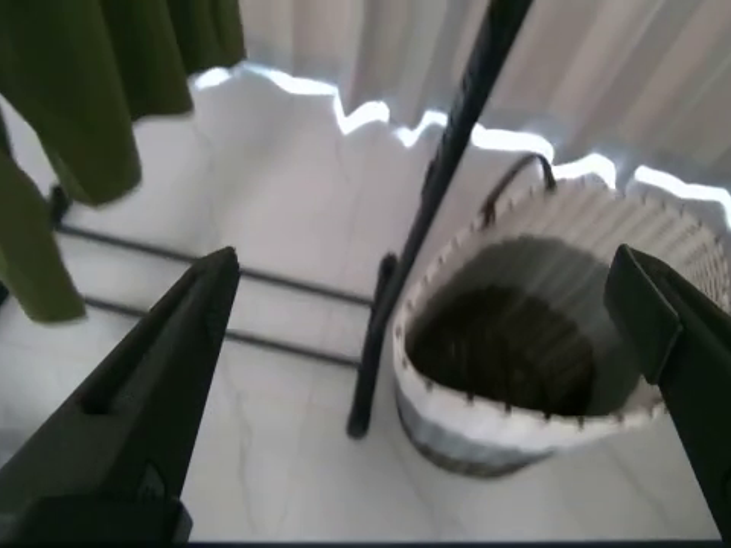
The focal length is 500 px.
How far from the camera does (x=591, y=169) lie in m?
1.31

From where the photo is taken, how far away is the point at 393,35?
1.09 meters

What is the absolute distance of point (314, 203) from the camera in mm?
1152

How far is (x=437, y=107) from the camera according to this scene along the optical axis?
122.2cm

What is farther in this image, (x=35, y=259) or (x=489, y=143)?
(x=489, y=143)

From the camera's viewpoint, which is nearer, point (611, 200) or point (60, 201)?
point (611, 200)

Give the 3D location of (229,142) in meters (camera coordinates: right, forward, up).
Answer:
(-0.327, 1.205, 0.318)

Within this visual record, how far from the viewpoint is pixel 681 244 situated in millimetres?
720

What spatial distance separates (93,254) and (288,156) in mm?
480

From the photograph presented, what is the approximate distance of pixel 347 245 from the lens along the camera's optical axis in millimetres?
1108

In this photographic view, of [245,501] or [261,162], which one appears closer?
[245,501]

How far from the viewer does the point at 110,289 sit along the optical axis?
0.98 metres

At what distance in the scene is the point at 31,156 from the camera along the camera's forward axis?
3.619 feet

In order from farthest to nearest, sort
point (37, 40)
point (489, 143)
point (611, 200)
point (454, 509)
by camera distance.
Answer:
point (489, 143)
point (454, 509)
point (611, 200)
point (37, 40)

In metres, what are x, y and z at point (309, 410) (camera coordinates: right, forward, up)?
(-0.101, 0.915, -0.251)

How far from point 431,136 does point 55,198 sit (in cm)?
87.1

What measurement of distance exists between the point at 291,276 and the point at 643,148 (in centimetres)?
92.7

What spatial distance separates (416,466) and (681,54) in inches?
39.27

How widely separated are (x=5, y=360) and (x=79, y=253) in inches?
9.29

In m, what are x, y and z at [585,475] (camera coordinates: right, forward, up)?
(0.422, 0.920, -0.387)

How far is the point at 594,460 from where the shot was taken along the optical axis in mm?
939

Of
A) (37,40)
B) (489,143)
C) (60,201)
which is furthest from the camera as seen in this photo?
(489,143)

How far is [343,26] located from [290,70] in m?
0.21
